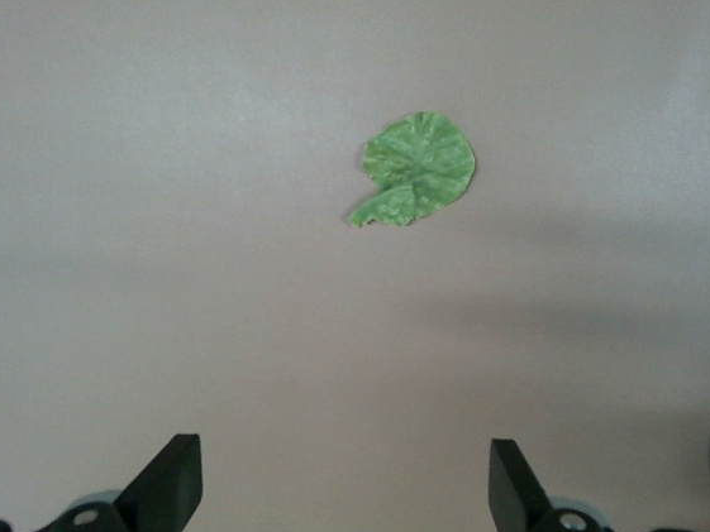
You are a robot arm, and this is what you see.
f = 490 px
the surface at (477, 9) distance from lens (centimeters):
49
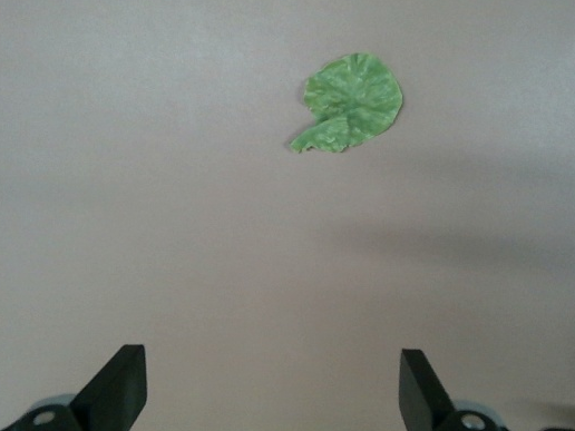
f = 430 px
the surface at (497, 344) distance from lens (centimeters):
58
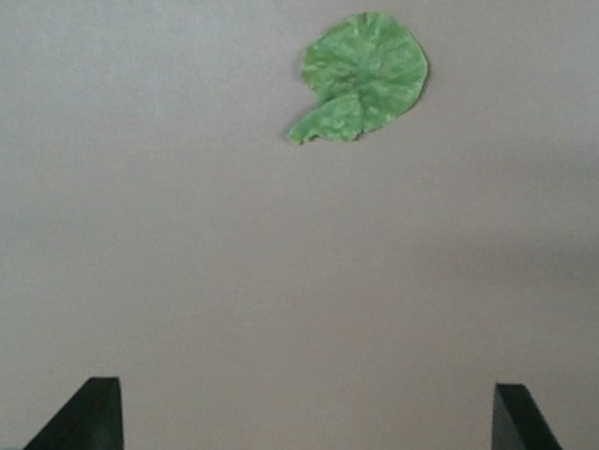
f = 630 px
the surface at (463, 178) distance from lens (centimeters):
59
